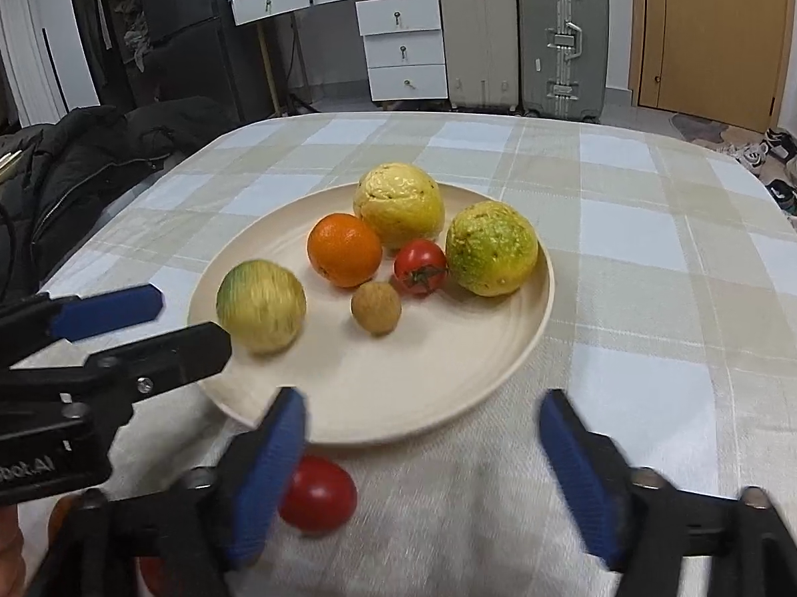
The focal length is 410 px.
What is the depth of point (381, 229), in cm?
22.7
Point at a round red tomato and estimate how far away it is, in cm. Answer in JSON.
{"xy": [419, 262], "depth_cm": 20.7}
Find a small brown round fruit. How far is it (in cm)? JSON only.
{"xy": [375, 304], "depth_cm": 19.3}
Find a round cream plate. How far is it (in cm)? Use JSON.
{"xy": [456, 344], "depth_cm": 19.7}
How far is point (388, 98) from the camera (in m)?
1.641
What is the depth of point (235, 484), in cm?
6.9
